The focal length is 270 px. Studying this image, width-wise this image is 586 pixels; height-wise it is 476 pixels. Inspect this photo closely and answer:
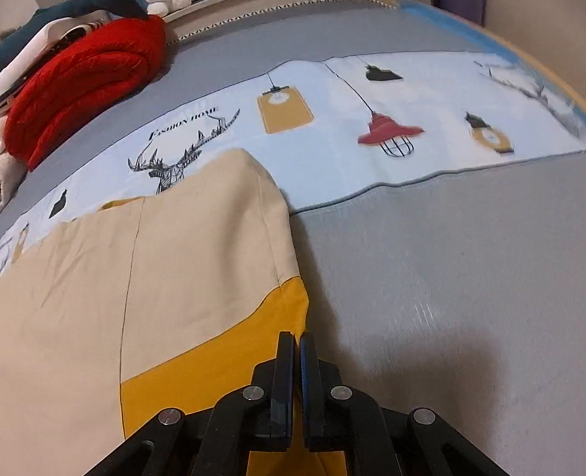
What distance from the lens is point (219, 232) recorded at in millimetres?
206

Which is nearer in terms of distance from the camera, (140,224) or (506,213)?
(506,213)

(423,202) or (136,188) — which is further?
(136,188)

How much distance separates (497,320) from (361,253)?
0.118 meters

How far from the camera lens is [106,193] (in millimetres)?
328

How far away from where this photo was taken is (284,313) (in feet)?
0.517

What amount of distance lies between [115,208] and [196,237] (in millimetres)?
153

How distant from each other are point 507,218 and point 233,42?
76.0 cm

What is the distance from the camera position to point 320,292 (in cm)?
18.8

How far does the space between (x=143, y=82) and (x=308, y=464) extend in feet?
2.696

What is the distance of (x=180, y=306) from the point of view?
0.614 feet

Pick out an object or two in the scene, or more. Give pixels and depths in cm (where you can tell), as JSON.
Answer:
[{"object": "folded red knitted blanket", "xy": [82, 86]}, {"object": "beige-and-mustard garment", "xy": [161, 278], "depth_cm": 20.5}, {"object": "grey bed cover", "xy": [468, 278], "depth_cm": 16.9}, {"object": "pale blue printed strip", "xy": [403, 103], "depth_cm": 29.2}]

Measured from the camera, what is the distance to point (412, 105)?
0.288 meters

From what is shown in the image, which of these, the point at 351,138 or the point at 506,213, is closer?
the point at 506,213

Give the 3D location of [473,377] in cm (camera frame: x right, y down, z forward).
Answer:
(12.1, 8.8, 13.2)

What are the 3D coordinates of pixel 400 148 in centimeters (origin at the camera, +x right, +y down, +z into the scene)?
(10.7, -9.3, 24.9)

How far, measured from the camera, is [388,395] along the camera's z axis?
0.141 metres

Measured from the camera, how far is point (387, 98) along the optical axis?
0.992 ft
